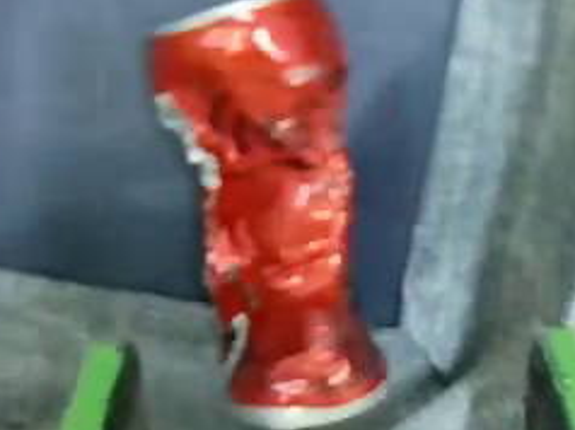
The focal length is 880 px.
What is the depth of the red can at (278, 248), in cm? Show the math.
Physical span ≈ 11.5 cm
Edges: (237, 1), (308, 423)
Span in the image = √((308 - 237)² + (423 - 1)²) = 428 px
Distance from the camera = focal length × physical span / span in the image = 880 × 11.5 / 428 = 23.6 cm
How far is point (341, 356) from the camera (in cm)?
23.4
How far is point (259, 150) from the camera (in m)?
0.230
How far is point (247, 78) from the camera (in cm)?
22.6
